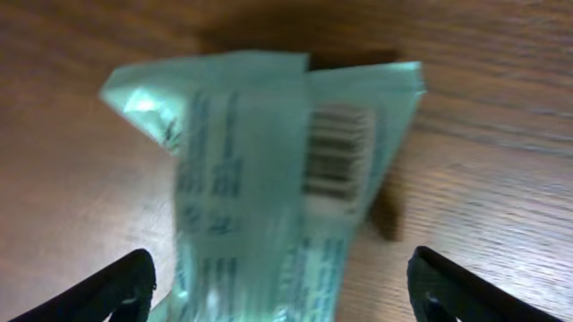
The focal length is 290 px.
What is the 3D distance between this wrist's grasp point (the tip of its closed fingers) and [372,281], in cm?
3.9

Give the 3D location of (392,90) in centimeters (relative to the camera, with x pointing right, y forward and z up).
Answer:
(2.7, 7.6, 1.9)

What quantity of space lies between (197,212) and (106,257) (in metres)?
0.095

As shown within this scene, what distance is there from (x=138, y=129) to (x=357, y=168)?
3.27 inches

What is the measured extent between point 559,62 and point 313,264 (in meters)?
0.086

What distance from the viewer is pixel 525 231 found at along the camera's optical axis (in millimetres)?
95

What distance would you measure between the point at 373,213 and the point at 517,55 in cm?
6.3

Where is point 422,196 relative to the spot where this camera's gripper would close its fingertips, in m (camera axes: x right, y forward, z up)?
(0.046, 0.002, 0.022)

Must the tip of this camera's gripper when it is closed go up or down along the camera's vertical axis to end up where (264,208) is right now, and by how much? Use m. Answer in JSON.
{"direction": "up", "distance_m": 0.023}

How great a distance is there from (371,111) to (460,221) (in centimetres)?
5.9

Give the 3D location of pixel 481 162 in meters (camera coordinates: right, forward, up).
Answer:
(0.061, 0.091, 0.000)

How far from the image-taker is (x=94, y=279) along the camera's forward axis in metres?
0.070

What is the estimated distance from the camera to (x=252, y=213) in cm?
6.5

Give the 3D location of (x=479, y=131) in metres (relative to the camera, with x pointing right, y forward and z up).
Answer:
(0.059, 0.088, 0.009)

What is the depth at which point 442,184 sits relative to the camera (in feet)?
0.312

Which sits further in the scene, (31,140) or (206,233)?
(31,140)

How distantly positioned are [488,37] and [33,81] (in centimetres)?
15.4

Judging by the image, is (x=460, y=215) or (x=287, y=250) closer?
(x=287, y=250)

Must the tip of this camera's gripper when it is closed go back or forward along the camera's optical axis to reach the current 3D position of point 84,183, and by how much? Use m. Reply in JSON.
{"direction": "forward", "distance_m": 0.024}

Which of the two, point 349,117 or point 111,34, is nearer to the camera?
point 349,117

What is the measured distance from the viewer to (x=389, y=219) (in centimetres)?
10.2

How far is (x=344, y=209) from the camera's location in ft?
0.218

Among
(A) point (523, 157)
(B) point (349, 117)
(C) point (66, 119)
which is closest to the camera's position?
(B) point (349, 117)

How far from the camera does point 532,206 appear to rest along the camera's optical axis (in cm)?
9.2

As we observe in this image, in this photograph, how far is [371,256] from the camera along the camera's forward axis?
108 millimetres

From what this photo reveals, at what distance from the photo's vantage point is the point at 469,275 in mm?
74

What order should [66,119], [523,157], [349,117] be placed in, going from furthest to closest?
[66,119] → [523,157] → [349,117]
